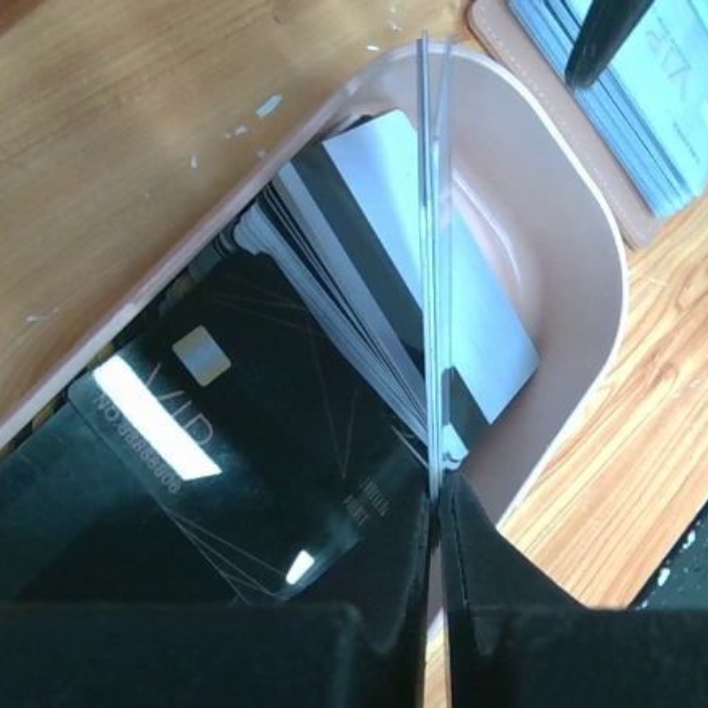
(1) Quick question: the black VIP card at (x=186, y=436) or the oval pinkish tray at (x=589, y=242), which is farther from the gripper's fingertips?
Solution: the oval pinkish tray
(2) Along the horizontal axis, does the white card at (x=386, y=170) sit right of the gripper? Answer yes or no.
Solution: no
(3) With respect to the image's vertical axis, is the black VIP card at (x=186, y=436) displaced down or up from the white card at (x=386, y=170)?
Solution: down
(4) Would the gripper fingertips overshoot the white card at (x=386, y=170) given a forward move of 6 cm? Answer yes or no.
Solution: no
